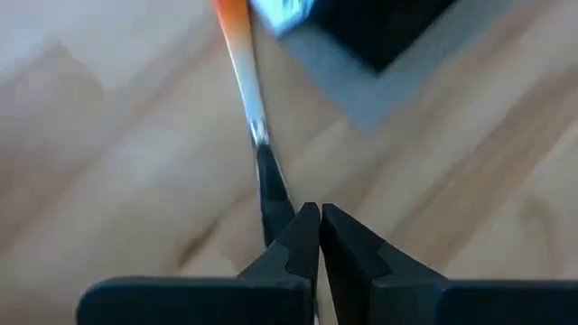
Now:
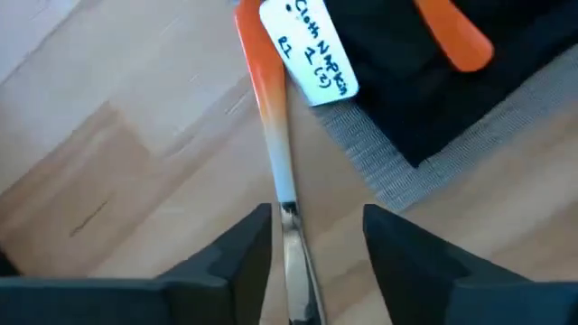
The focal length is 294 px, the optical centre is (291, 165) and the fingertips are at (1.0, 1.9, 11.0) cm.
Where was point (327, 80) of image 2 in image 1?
[289, 2]
